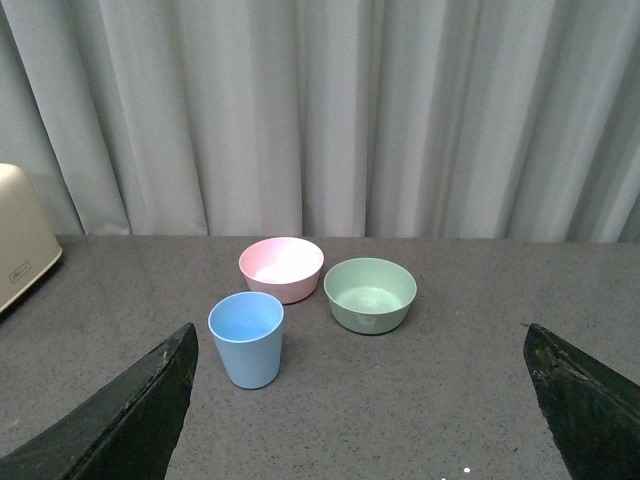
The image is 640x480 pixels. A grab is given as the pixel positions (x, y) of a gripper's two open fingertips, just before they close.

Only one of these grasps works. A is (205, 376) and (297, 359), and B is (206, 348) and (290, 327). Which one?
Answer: B

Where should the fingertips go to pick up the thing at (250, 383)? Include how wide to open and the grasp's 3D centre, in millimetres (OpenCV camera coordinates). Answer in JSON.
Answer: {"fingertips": [[206, 342], [291, 328]], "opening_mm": 90, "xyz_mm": [-76, 97, 423]}

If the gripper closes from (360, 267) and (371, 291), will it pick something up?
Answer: Yes

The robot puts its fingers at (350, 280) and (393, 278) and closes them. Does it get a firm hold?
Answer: No

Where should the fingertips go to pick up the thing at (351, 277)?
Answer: [[389, 308], [429, 309]]

